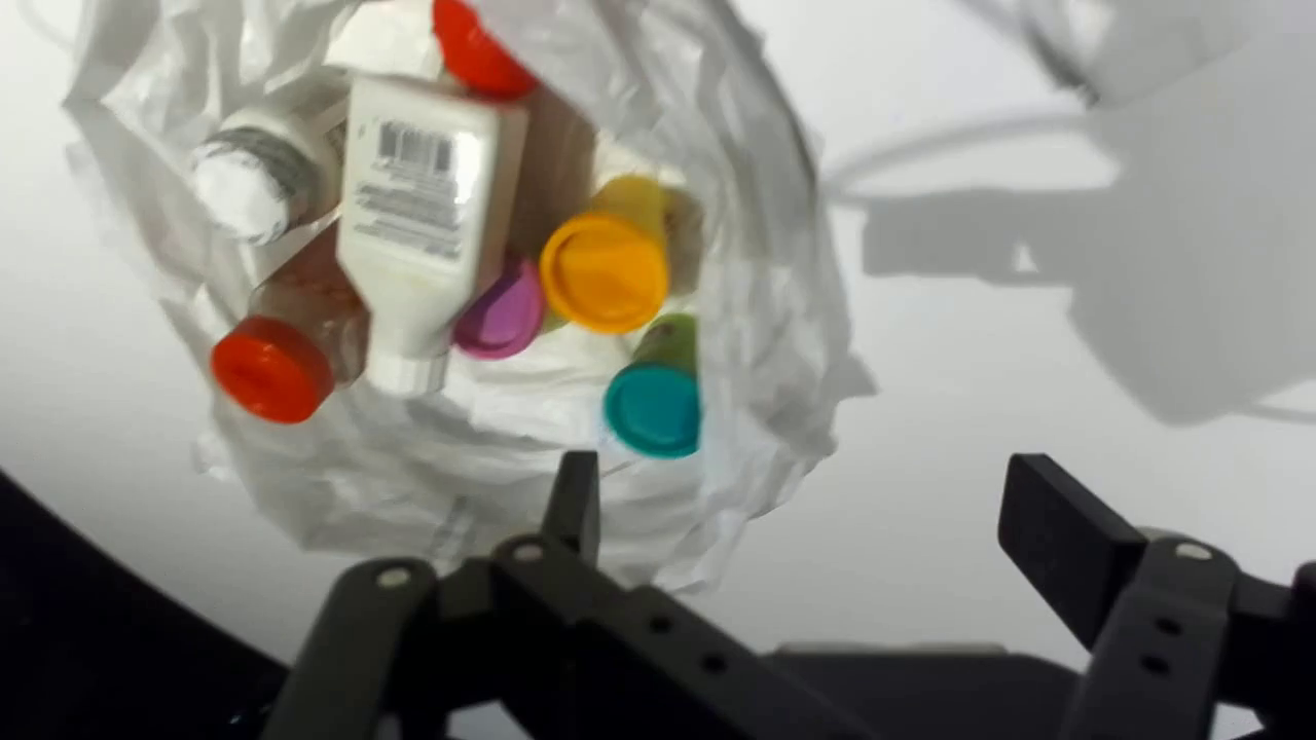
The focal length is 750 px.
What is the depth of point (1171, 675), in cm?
8.3
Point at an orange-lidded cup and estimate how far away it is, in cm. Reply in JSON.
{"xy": [605, 273], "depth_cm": 29.6}
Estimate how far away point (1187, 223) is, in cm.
29.1
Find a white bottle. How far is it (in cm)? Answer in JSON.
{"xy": [436, 142], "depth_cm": 26.8}
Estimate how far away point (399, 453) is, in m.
0.41
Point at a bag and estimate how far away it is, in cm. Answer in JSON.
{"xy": [391, 479], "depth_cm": 38.2}
